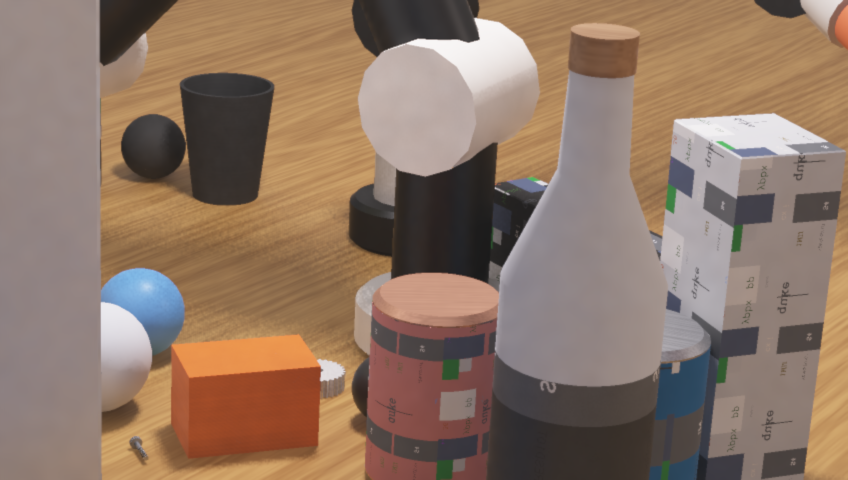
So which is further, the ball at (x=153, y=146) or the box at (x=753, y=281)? The ball.
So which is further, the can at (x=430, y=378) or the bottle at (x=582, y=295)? The can.
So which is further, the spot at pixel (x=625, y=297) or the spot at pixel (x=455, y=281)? The spot at pixel (x=455, y=281).
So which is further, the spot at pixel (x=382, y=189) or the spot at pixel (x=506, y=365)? The spot at pixel (x=382, y=189).
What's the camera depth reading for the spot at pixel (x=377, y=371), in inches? About 41.4 inches.
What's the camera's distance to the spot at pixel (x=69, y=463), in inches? About 38.9 inches.
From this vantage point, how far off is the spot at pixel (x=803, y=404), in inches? About 41.6 inches.
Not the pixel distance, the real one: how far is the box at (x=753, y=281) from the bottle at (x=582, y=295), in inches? About 8.2 inches.
